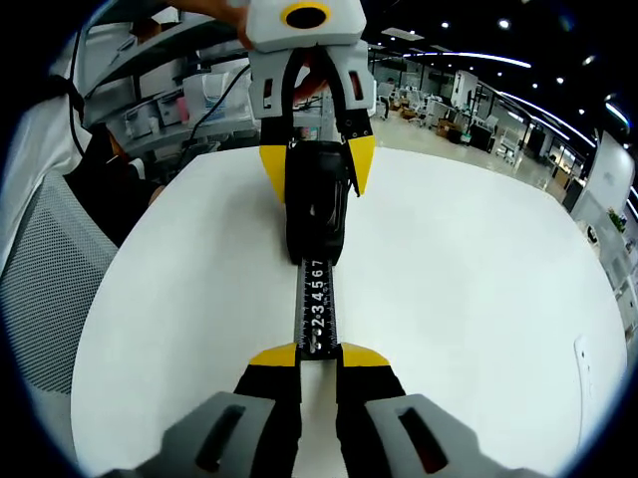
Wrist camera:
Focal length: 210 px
<question>How wide is the black tape measure from the gripper's point of view in cm?</question>
<answer>Around 2.2 cm across.</answer>
<question>Looking at this photo, what's the depth of the black tape measure in cm?</question>
<answer>Depth: 13.7 cm.</answer>
